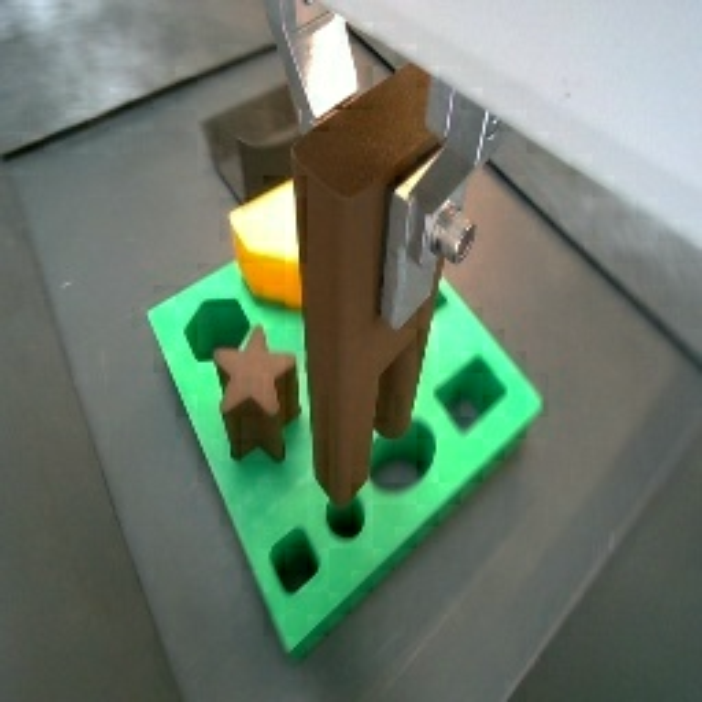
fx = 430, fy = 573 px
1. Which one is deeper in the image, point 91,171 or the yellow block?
Point 91,171.
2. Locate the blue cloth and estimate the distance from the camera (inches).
I can't tell, because I don't see any blue cloth.
